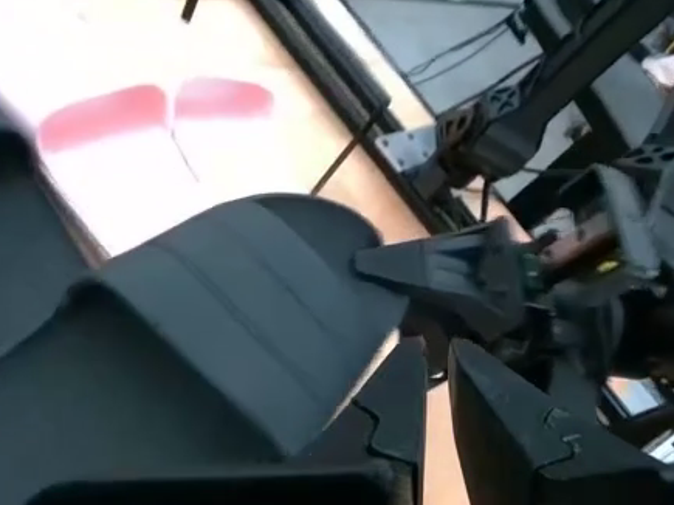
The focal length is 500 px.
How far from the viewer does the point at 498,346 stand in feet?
0.821

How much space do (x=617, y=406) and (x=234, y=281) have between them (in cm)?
55.8

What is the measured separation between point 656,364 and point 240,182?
1.005ft

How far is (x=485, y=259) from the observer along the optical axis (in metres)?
0.246

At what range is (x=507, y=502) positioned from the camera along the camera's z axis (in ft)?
0.215

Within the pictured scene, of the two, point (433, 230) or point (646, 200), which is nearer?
point (646, 200)

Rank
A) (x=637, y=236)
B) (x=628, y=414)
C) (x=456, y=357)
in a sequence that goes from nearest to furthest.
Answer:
1. (x=456, y=357)
2. (x=637, y=236)
3. (x=628, y=414)

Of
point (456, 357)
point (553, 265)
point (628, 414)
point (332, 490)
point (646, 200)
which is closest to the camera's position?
point (332, 490)

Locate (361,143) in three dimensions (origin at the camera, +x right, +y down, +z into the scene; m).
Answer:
(0.033, -0.137, 0.639)

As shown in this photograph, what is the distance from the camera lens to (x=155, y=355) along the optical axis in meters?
0.167

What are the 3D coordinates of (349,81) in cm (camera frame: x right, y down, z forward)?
(1.9, -22.6, 67.3)

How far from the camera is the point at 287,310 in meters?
0.190

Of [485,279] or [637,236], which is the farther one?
[485,279]

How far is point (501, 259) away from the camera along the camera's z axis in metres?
0.238

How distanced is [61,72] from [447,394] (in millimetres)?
407

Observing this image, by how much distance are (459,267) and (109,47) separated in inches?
11.98

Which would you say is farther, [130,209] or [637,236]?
[130,209]

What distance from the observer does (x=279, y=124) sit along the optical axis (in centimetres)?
57.8

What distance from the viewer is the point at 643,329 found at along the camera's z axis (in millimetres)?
254

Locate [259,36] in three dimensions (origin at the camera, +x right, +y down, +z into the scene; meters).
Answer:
(-0.095, -0.272, 0.653)

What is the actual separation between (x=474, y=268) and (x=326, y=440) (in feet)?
0.652

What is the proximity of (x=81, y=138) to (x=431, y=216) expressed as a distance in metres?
0.384

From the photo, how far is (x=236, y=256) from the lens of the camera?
19.1 centimetres
